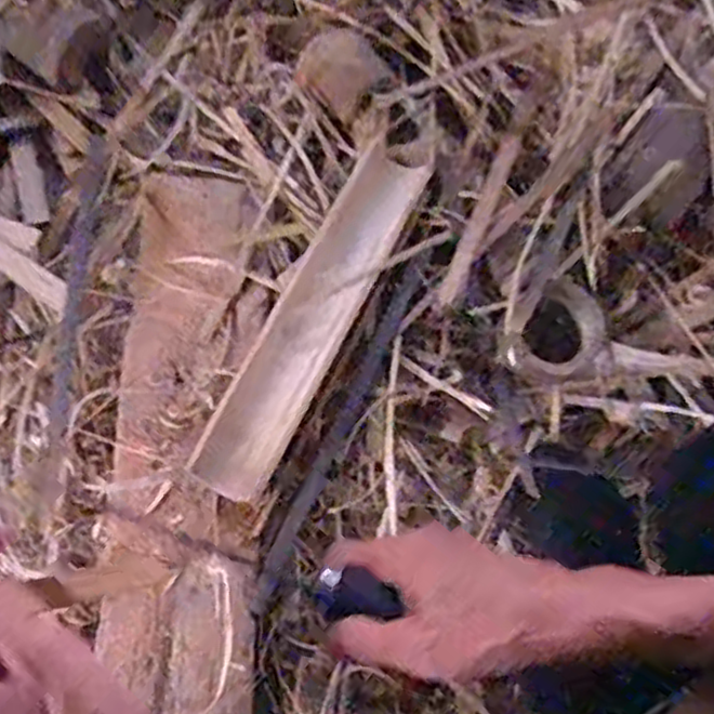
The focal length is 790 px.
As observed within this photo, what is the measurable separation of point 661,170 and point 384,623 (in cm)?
49.5

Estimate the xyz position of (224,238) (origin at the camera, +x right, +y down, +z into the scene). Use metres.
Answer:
(-0.116, -0.102, 0.693)

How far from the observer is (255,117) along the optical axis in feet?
2.531

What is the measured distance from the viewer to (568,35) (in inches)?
31.83

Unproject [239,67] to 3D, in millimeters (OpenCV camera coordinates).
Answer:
(-115, -277, 791)

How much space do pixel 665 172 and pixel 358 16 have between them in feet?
1.075

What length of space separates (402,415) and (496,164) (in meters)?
0.243

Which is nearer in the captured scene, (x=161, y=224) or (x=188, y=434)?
(x=188, y=434)

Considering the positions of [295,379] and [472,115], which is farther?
[472,115]

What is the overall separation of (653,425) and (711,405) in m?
0.053

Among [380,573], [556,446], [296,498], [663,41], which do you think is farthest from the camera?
[663,41]

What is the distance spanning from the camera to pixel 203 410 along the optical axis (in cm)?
63.2

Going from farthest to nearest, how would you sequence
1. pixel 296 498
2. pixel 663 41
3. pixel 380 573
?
pixel 663 41
pixel 296 498
pixel 380 573

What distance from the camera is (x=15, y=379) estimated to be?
65.2 cm

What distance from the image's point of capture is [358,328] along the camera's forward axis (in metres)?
0.666

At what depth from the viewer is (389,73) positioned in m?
0.787

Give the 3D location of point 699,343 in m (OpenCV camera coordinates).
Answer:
(0.292, -0.009, 0.720)

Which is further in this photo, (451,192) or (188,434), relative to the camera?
(451,192)

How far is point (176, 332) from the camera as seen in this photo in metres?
0.660

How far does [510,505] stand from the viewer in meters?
0.658

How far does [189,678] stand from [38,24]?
0.639 metres

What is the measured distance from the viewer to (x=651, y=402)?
706mm

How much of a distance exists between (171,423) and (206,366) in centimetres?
5.6
